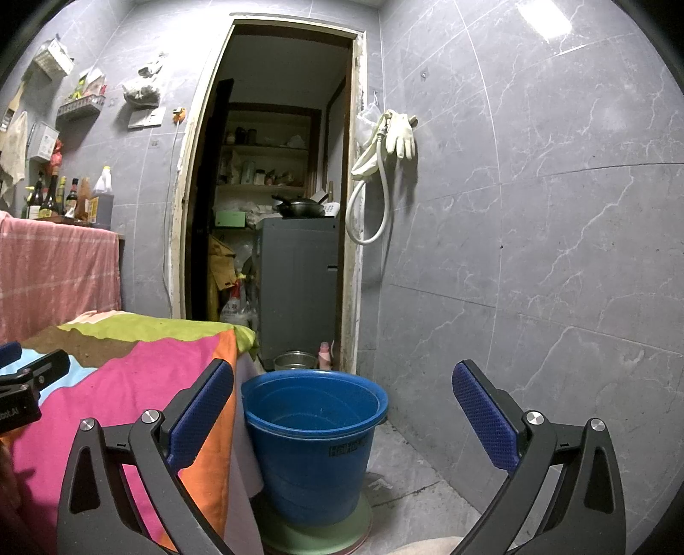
**Question:** What is the depth value of the spot at <334, 476>?
**Answer:** About 34.0 centimetres.

**Question:** depth of the spot at <161, 181>
**Answer:** It's about 78.6 centimetres away.

**Question:** Camera-wise, the spot at <146, 380> or the spot at <503, 205>, which is closer?
**Answer:** I'd say the spot at <146, 380>.

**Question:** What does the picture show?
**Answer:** A gripper's view of a grey-tiled room with a plastic bucket, cloth-covered surfaces, bottles and an open doorway to a cluttered room.

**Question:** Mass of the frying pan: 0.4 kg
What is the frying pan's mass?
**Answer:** 0.4 kg

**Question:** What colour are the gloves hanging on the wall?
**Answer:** The gloves are white.

**Question:** Which of these two is further from the camera: the blue bucket near <314, 431>, the spot at <363, 474>?
**Answer:** The spot at <363, 474> is farther.

